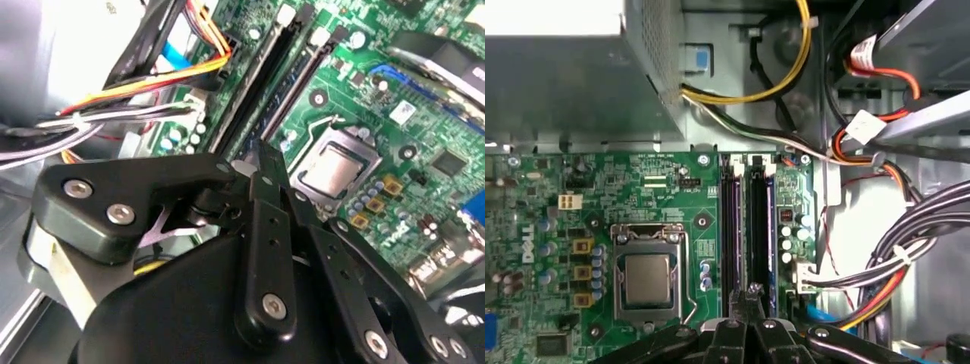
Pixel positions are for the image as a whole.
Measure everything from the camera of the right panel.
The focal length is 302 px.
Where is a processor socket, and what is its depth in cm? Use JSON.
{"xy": [647, 277], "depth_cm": 20.4}
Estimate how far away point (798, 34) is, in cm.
22.9
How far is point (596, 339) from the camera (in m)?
0.206
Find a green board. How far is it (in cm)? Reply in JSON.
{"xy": [674, 205], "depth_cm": 21.2}
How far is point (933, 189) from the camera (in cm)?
17.3
